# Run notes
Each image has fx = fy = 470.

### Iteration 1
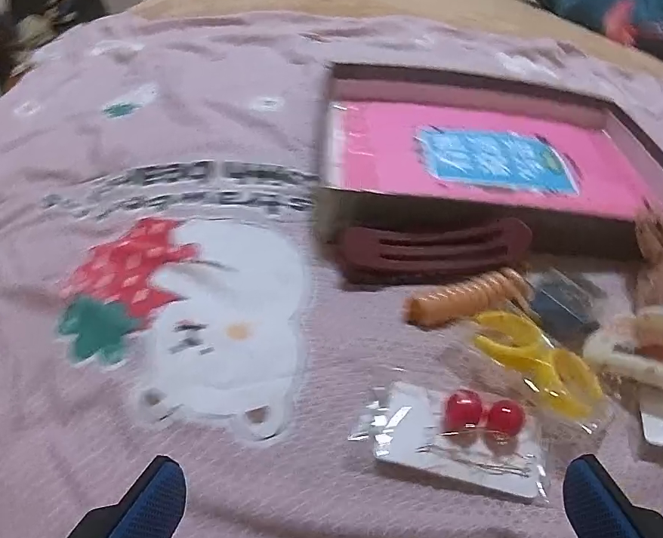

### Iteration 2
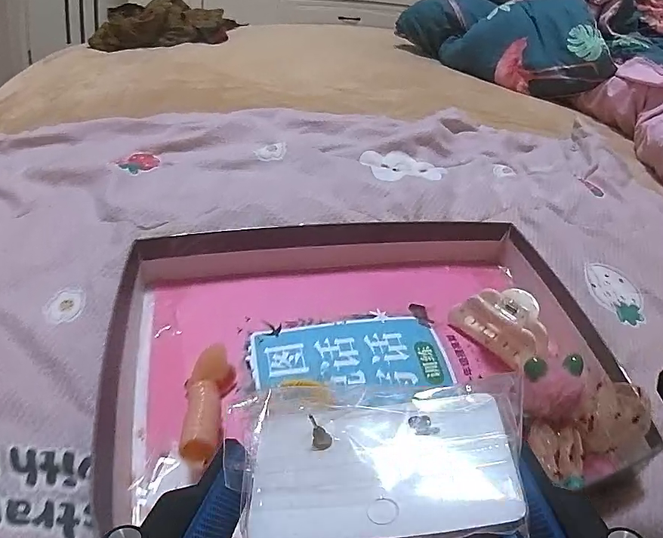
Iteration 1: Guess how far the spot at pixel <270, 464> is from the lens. It's roughly 6.7 inches from the lens.
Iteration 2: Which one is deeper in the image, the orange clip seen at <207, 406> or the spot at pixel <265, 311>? The spot at pixel <265, 311>, by depth.
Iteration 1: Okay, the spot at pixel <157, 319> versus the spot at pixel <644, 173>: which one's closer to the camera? Going with the spot at pixel <157, 319>.
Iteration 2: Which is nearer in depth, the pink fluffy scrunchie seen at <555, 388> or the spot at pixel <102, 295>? I'd say the pink fluffy scrunchie seen at <555, 388>.
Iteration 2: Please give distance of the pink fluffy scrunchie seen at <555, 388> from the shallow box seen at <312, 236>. 7.8 inches or so.
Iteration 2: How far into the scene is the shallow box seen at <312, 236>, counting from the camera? Somewhere near 13.5 inches.
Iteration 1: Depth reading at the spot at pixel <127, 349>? Depth: 8.3 inches.
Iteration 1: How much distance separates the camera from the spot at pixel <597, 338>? About 7.9 inches.
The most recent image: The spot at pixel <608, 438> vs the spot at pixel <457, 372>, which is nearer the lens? The spot at pixel <608, 438>, by the look of it.
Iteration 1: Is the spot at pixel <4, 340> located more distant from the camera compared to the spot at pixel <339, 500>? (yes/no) Yes.
